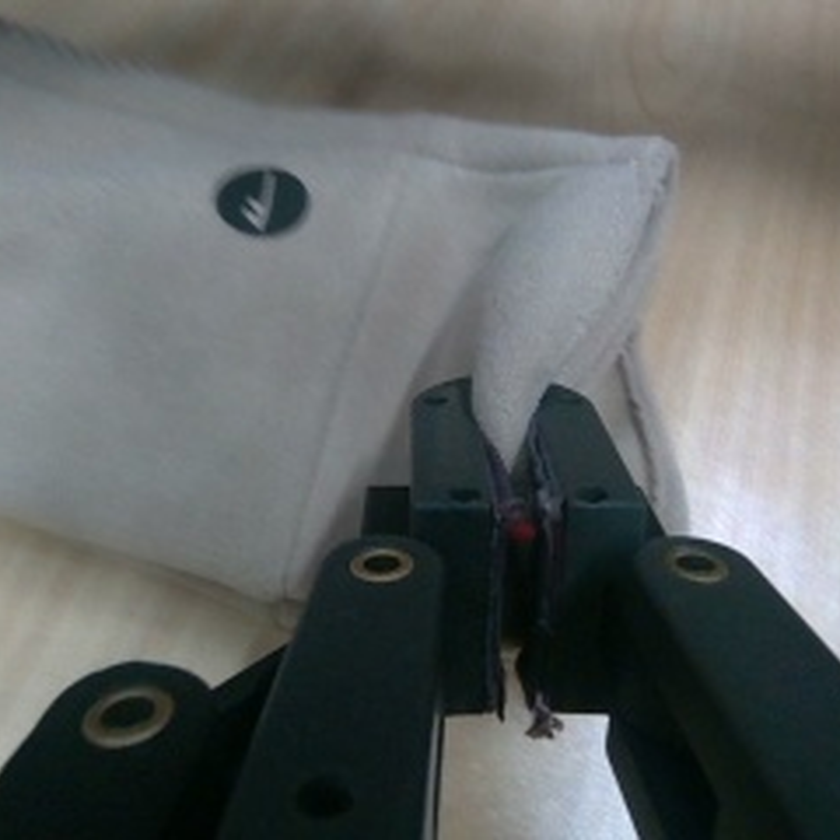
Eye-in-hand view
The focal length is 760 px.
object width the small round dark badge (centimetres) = 2
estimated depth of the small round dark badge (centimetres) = 16
